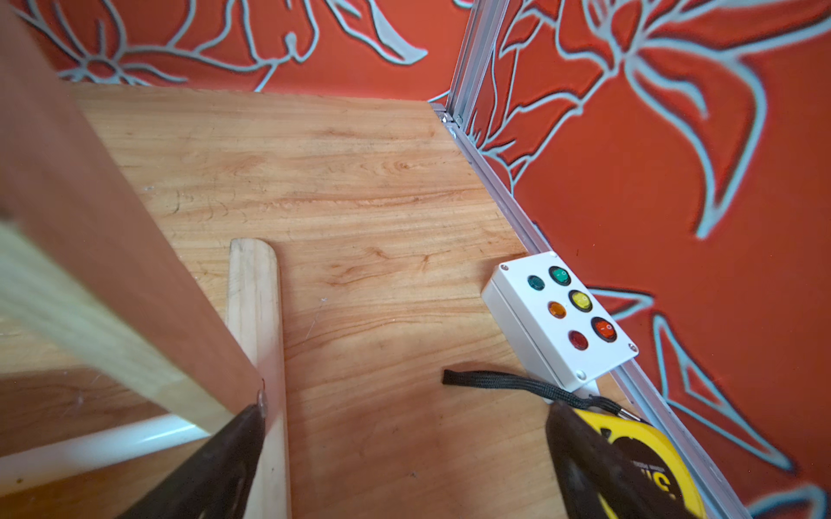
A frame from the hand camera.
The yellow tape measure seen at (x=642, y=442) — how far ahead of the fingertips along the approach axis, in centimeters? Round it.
4 centimeters
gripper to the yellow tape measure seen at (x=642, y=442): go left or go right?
Right
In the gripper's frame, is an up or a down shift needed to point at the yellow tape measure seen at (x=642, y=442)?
Down
